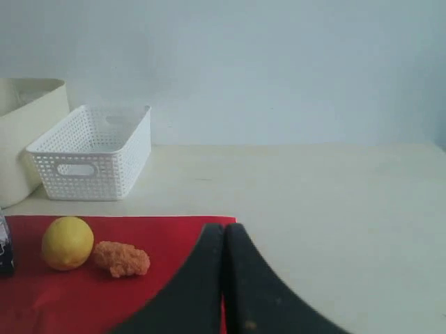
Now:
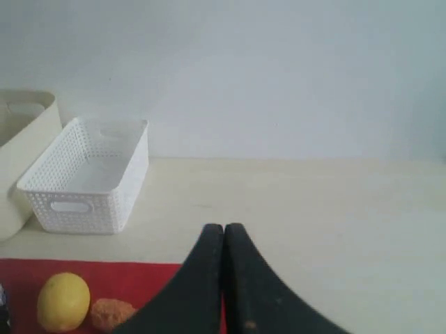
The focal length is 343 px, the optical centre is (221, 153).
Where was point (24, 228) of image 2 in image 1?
[30, 196]
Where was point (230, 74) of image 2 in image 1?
[226, 58]
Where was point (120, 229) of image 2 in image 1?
[123, 195]
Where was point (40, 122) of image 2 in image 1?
[50, 98]
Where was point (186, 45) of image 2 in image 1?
[185, 31]
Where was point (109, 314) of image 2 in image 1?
[112, 251]
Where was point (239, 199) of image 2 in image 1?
[237, 173]
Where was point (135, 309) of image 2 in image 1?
[137, 250]
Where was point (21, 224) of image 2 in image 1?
[28, 192]
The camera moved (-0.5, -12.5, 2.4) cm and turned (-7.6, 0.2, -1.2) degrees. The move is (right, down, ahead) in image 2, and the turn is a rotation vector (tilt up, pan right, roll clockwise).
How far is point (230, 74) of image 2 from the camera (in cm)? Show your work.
In image 1: (226, 58)
Lens distortion: small
Corrected for the turn = (226, 58) rotated by (7.6, -0.2, 1.2) degrees = (228, 7)
Shift in y = 7 − 74 = -67 px
Pixels from centre = 7 − 153 = -146 px
Depth = (focal length × move down − pixels from centre × move ahead) ÷ shift = (343 × (-12.5) − (-146) × 2.4) ÷ (-67) = (-4287.5 − (-350.4)) ÷ (-67) = -3937.1 ÷ (-67) = 58.8 cm
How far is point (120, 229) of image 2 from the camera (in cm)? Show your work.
In image 1: (123, 195)
Lens distortion: small
Corrected for the turn = (123, 195) rotated by (7.6, -0.2, 1.2) degrees = (122, 147)
Shift in y = 147 − 229 = -82 px
Pixels from centre = 147 − 153 = -6 px
Depth = (focal length × move down − pixels from centre × move ahead) ÷ shift = (343 × (-12.5) − (-6) × 2.4) ÷ (-82) = (-4287.5 − (-14.4)) ÷ (-82) = -4273.1 ÷ (-82) = 52.1 cm
